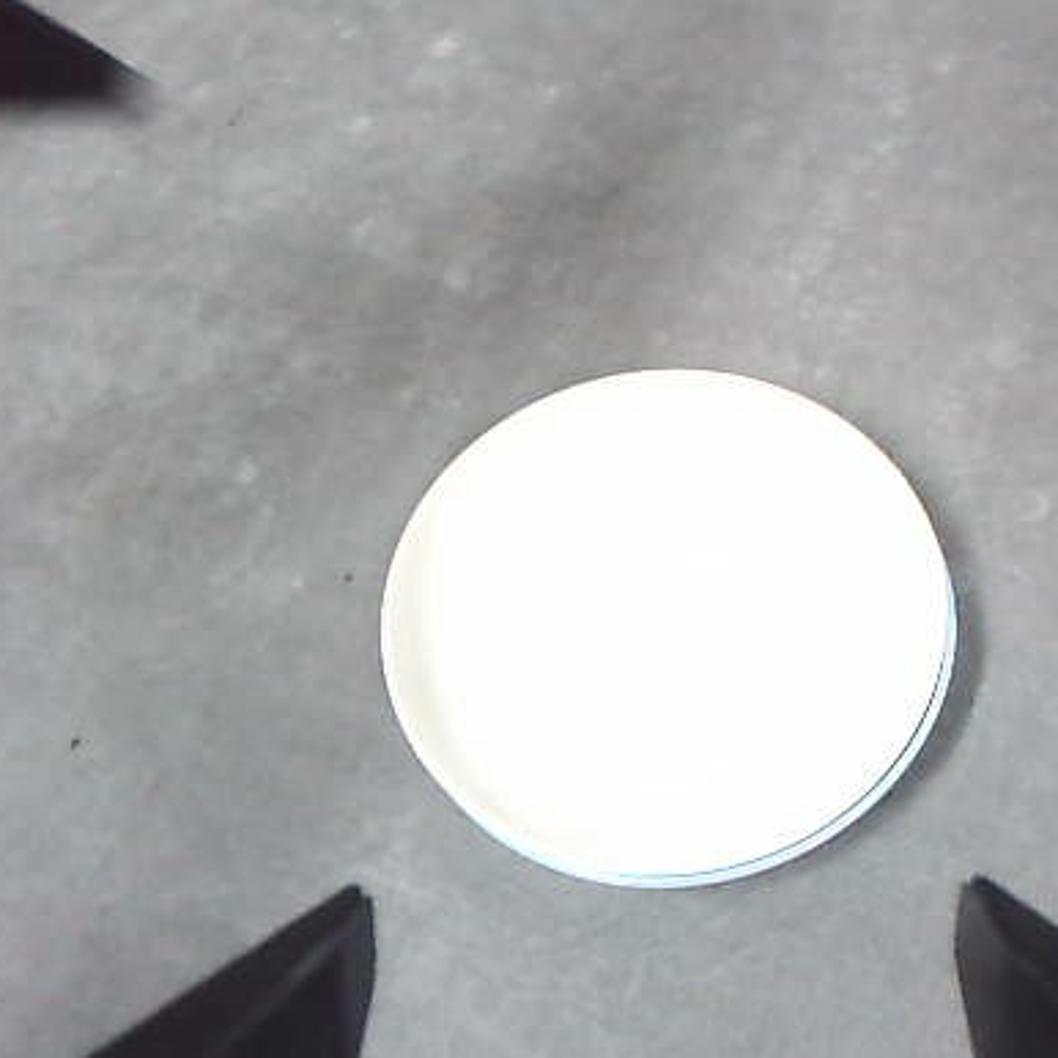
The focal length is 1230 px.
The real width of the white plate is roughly 21 cm.
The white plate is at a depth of 47 cm.
